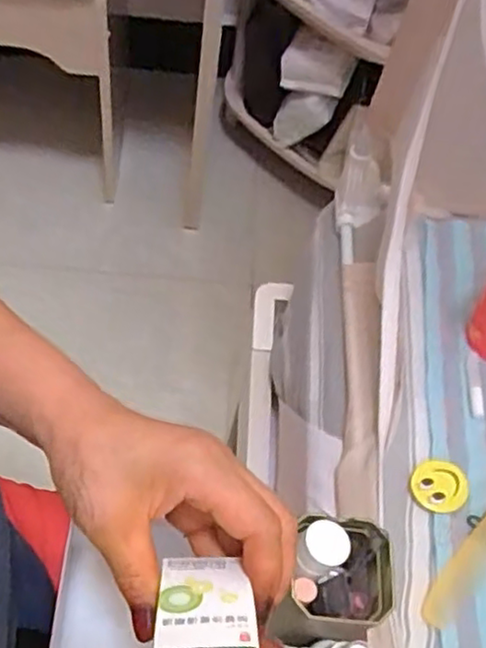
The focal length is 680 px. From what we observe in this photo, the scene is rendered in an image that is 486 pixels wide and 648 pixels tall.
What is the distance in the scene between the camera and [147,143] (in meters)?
1.375

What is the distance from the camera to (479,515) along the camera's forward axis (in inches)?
20.24

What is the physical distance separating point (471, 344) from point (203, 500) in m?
0.375

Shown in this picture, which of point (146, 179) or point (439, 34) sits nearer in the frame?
point (439, 34)

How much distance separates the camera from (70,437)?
304mm

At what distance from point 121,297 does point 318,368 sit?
28.11 inches

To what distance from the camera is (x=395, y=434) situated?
1.788ft

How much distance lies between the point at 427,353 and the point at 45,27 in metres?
0.772

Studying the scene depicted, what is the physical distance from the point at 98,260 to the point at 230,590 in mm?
1087

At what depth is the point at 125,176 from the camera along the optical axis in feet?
4.424

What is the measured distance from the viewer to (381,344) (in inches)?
22.71

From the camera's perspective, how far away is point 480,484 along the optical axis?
1.735 feet

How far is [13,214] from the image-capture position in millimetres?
1325

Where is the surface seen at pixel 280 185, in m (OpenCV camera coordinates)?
(0.064, -0.246, 1.409)

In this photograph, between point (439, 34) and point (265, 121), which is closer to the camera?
point (439, 34)

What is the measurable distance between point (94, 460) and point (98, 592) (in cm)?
21.6

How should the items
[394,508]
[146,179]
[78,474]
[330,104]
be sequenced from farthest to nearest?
[146,179] > [330,104] > [394,508] > [78,474]

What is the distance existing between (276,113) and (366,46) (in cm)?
23.1

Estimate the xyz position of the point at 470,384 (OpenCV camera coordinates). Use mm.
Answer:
(183, 55, 575)

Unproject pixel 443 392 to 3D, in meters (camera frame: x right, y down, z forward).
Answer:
(0.160, 0.060, 0.567)

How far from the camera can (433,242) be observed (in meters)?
0.638

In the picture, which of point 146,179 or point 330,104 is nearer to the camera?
point 330,104

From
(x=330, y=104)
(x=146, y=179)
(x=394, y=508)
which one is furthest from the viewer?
(x=146, y=179)
